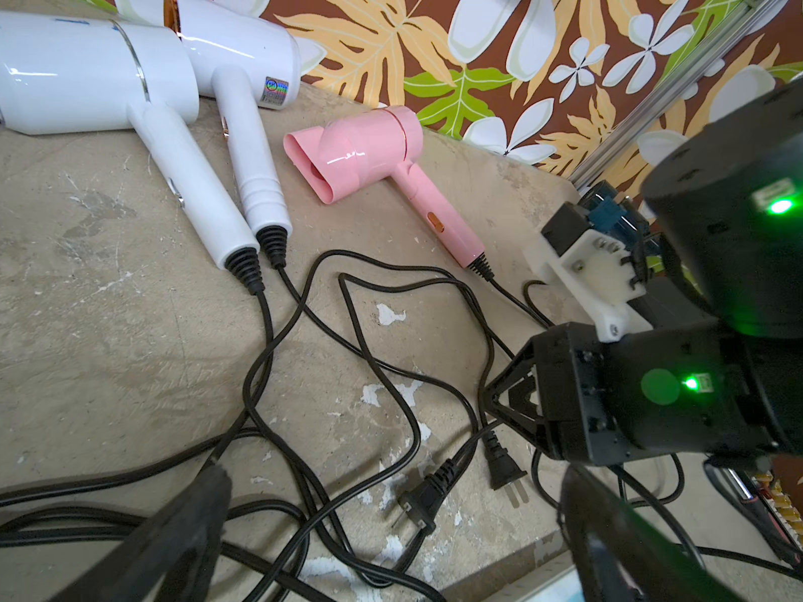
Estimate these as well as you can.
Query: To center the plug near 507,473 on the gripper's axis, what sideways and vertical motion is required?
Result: Right by 3.4 in, down by 5.8 in.
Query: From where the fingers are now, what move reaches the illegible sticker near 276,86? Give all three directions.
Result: Left by 4.9 in, up by 4.4 in, forward by 13.1 in.
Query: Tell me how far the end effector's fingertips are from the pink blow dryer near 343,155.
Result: ~11.2 in.
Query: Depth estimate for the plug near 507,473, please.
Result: ~10.4 in.
